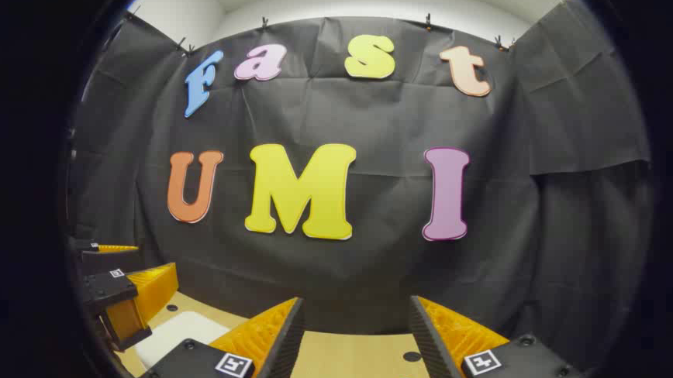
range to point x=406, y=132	75.2 cm
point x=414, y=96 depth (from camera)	77.7 cm
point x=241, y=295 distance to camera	75.6 cm
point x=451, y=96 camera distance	76.6 cm
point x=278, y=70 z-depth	85.3 cm
